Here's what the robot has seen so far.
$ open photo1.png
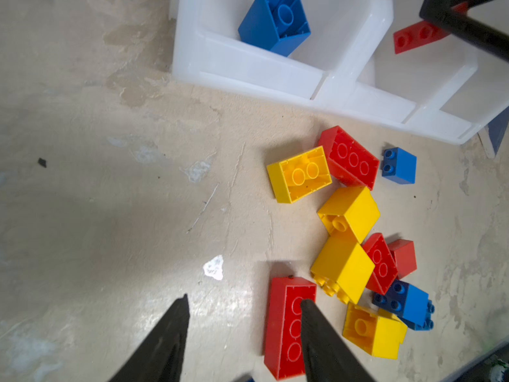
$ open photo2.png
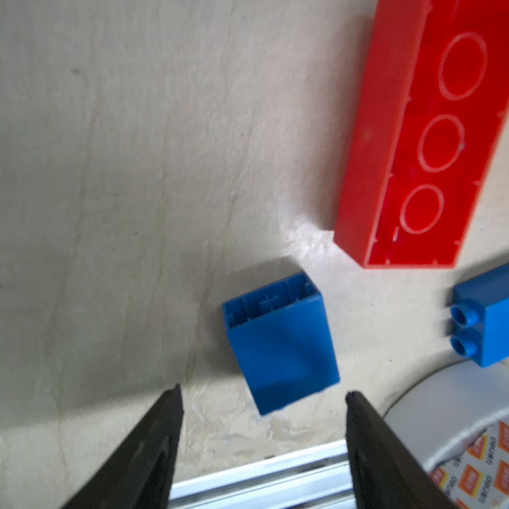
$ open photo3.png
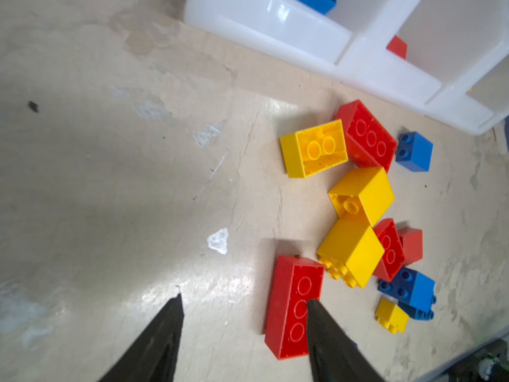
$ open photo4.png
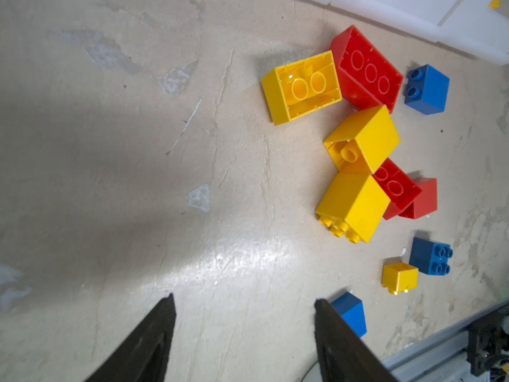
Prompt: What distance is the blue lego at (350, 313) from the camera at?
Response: 18.7 centimeters

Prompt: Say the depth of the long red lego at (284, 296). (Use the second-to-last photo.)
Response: 15.7 centimeters

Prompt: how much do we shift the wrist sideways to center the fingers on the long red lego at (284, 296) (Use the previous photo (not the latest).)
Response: right 3.0 centimeters

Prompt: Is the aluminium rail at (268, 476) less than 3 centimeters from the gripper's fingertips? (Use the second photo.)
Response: no

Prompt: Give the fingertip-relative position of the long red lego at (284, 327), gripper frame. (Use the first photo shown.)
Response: right 3.1 centimeters, down 7.4 centimeters, forward 4.2 centimeters

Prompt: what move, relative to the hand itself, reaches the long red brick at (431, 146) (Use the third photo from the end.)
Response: right 4.5 centimeters, up 7.6 centimeters, forward 1.7 centimeters

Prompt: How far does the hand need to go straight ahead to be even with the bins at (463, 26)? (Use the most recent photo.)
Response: 14.8 centimeters

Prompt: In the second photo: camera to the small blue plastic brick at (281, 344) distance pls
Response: 9.3 centimeters

